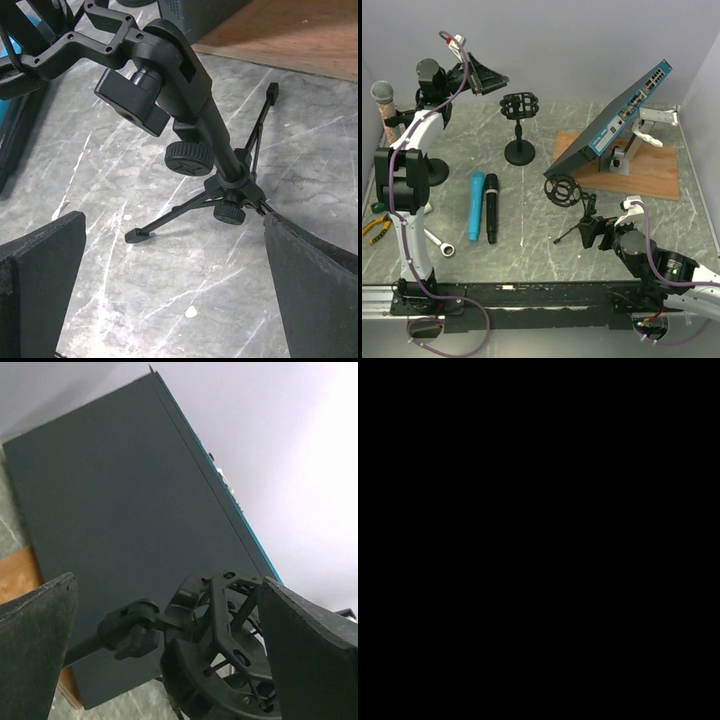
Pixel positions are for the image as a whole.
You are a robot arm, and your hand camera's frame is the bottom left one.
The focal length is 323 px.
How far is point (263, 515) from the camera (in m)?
0.831
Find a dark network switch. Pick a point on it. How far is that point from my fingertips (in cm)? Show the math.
Where the fingertips would meet: at (167, 581), depth ≈ 14.9 cm
Dark network switch: at (119, 533), depth ≈ 45.7 cm
Ahead = object depth − fingertip depth = 45.7 − 14.9 = 30.8 cm
Right of the fingertips ≈ -8.0 cm
Down from the fingertips ≈ -3.0 cm
Straight-line distance = √(ahead² + right² + down²) = √(30.8² + (-8.0)² + (-3.0)²) = 32.0 cm
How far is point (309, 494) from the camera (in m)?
0.785
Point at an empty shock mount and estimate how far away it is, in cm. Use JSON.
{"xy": [224, 652], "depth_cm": 16.6}
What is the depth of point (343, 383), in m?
0.665
